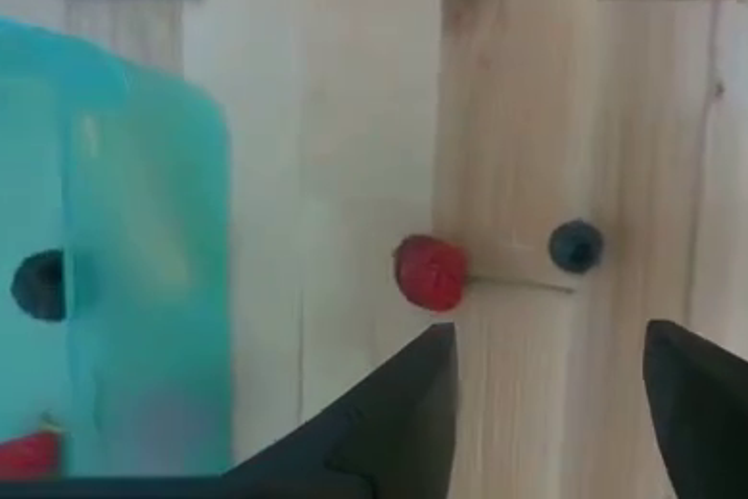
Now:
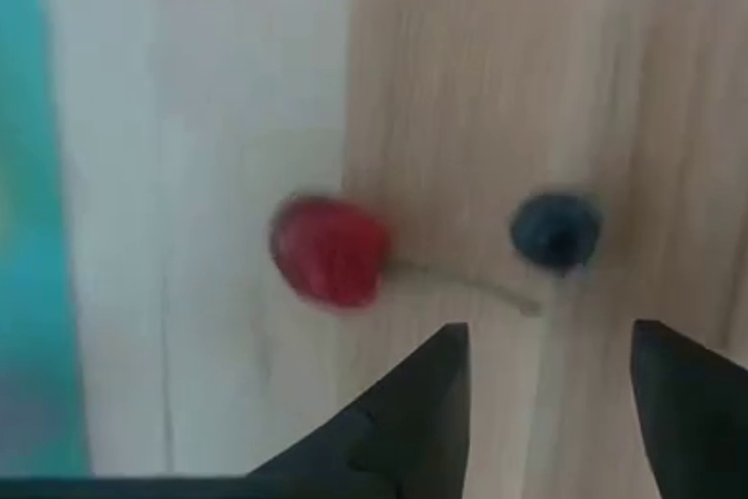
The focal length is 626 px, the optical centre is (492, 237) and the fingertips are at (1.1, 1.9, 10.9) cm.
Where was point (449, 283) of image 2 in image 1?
[506, 287]
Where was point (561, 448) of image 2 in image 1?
[588, 397]
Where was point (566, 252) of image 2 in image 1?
[584, 260]
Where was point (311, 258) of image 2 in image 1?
[421, 278]
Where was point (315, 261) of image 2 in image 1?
[423, 280]
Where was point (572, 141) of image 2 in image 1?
[581, 190]
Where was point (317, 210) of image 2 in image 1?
[420, 245]
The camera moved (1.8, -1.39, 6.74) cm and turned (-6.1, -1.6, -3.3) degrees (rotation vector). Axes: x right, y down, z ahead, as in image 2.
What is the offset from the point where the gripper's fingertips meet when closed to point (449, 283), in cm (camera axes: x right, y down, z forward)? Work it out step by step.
In image 1: (506, 287)
Lens distortion: small
Without the rotation = (506, 287) rotated by (6.1, 1.6, 3.3) degrees = (522, 222)
Parallax in x = 522 − 449 = 73 px
Pixels from centre = 522 − 492 = 30 px
Depth = (focal length × move right − pixels from centre × move ahead) ÷ parallax = (626 × 1.8 − 30 × 6.74) ÷ 73 = (1126.8 − 202.2) ÷ 73 = 924.6 ÷ 73 = 12.7 cm
Right of the camera = (x − centre x) × depth ÷ focal length = (449 − 492) × 12.7 ÷ 626 = -0.9 cm
Down from the camera = (y − centre y) × depth ÷ focal length = (283 − 237) × 12.7 ÷ 626 = 0.9 cm
From the fingertips = (right, down, depth) − fingertips = (-0.9, 0.9, 12.7) − (1.1, 1.9, 10.9) = (-2.0, -1.0, 1.8) cm
Is that point where the fingertips would close? no
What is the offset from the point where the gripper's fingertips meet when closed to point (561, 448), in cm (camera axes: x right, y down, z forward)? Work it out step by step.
In image 1: (588, 397)
Lens distortion: small
Without the rotation = (588, 397) rotated by (6.1, 1.6, 3.3) degrees = (596, 334)
Parallax in y = 334 − 448 = -114 px
Pixels from centre = 334 − 237 = 97 px
Depth = (focal length × move down − pixels from centre × move ahead) ÷ parallax = (626 × (-1.39) − 97 × 6.74) ÷ (-114) = (-870.14 − 653.78) ÷ (-114) = -1523.92 ÷ (-114) = 13.4 cm
Right of the camera = (x − centre x) × depth ÷ focal length = (561 − 492) × 13.4 ÷ 626 = 1.5 cm
Down from the camera = (y − centre y) × depth ÷ focal length = (448 − 237) × 13.4 ÷ 626 = 4.5 cm
From the fingertips = (right, down, depth) − fingertips = (1.5, 4.5, 13.4) − (1.1, 1.9, 10.9) = (0.4, 2.6, 2.5) cm
Is that point where the fingertips would close? no
